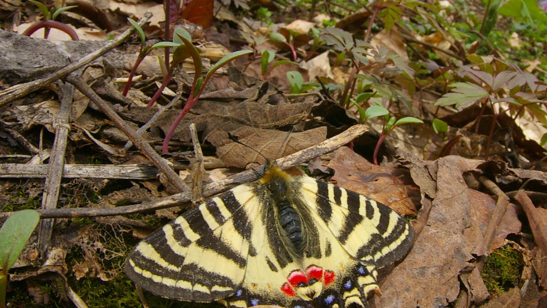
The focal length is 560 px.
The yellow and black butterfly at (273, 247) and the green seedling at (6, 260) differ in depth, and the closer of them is the green seedling.
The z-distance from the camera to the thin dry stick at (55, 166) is 11.6 cm.
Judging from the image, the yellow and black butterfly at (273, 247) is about 5.6 cm long.
